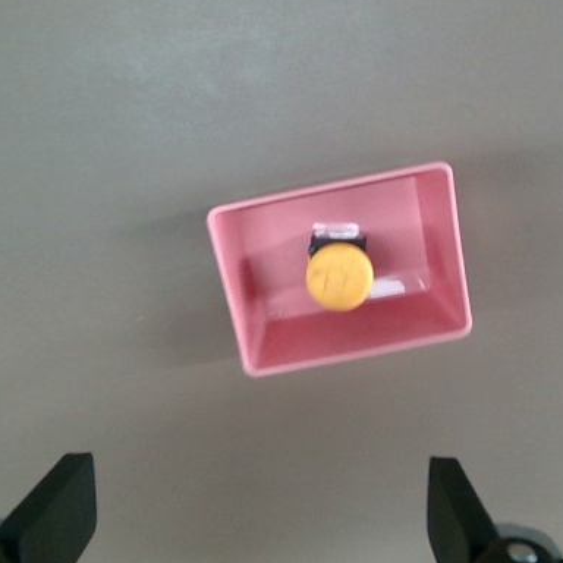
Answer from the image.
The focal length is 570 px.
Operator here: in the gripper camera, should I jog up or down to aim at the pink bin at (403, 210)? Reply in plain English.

Go up to aim at the pink bin at (403, 210).

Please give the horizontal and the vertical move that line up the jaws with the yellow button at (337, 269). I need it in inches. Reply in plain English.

1.2 in right and 1.5 in up, roughly.

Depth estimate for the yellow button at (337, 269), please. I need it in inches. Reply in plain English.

It's 12.8 in away.

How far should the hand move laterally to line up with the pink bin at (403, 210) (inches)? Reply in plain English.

Close to 3.3 in right.

